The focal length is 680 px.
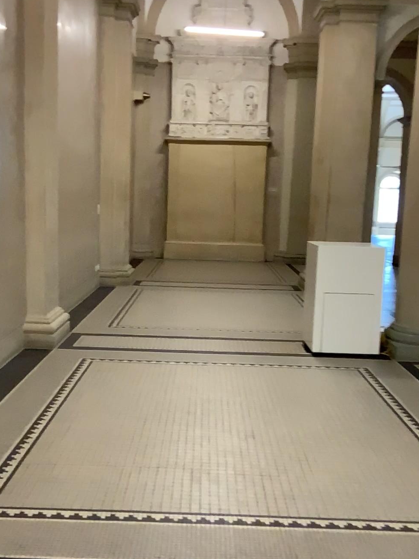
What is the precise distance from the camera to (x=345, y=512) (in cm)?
305

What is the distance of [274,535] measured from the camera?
282 cm

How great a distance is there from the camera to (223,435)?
3982 millimetres

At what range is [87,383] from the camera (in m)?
4.89

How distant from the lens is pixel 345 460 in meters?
3.66

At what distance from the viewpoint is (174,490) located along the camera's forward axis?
322cm

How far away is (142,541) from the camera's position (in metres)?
2.73

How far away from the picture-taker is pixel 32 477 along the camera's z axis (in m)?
3.31

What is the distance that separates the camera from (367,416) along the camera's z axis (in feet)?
14.6
